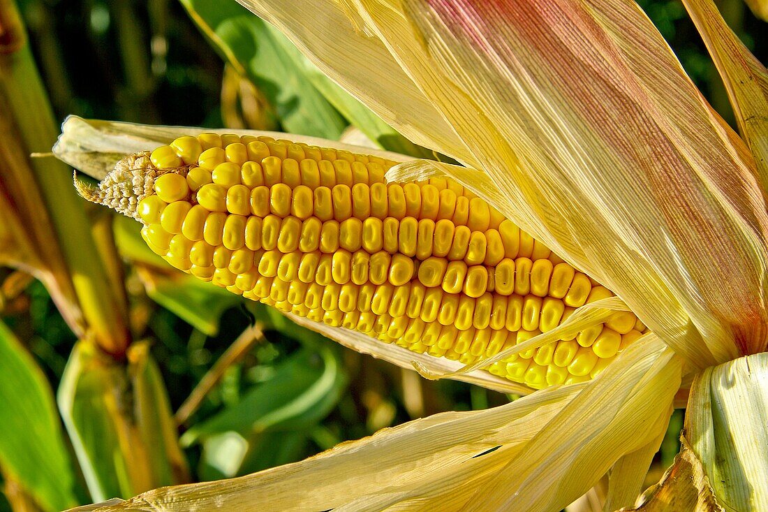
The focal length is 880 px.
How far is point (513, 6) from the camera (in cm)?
24.2
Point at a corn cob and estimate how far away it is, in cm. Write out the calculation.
Pixel: (362, 252)
Endpoints: (82, 186), (630, 341)
Size in pixels = sqrt((630 - 82)^2 + (341 - 186)^2) = 569 px
Actual size: about 17.6 cm
Depth = focal length * actual size / size in pixels = 880 * 17.6 / 569 = 27.2 cm
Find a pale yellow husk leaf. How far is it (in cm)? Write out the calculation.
Pixel: (459, 452)
Endpoints: (104, 508), (670, 402)
Size in pixels = sqrt((670 - 104)^2 + (508 - 402)^2) = 576 px
Actual size: about 17.3 cm
Depth = focal length * actual size / size in pixels = 880 * 17.3 / 576 = 26.4 cm
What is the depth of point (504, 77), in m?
0.244
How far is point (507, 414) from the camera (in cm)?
26.6
